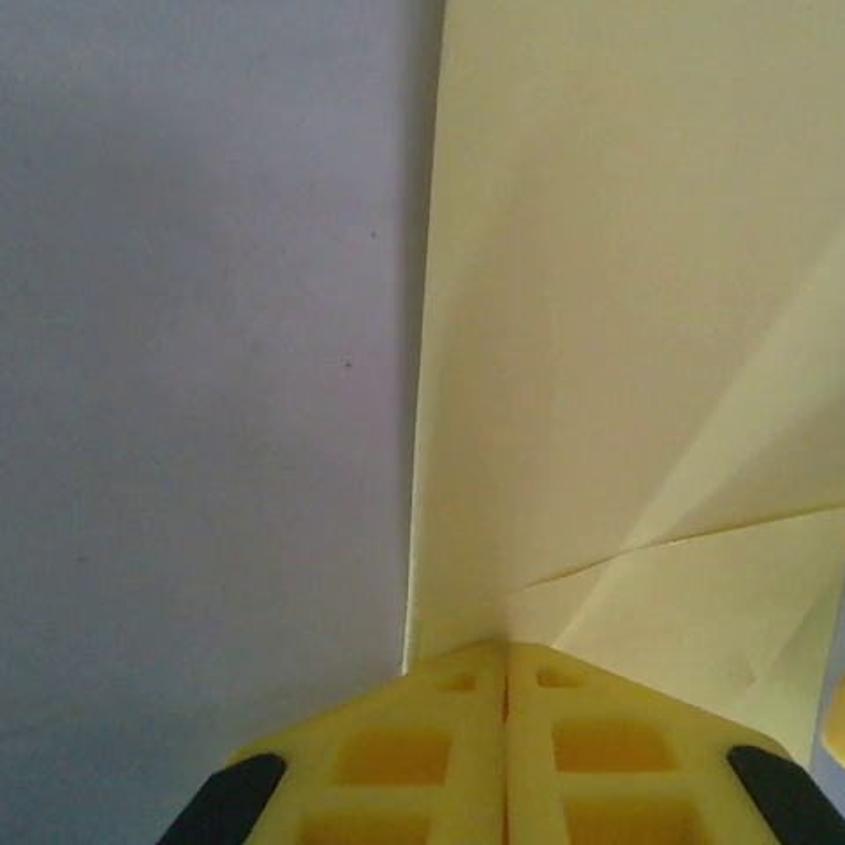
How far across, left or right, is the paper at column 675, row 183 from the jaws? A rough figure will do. Right 2 centimetres
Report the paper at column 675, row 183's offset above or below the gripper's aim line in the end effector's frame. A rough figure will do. Up 6 centimetres
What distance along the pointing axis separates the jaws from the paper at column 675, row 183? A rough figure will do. Approx. 3 centimetres
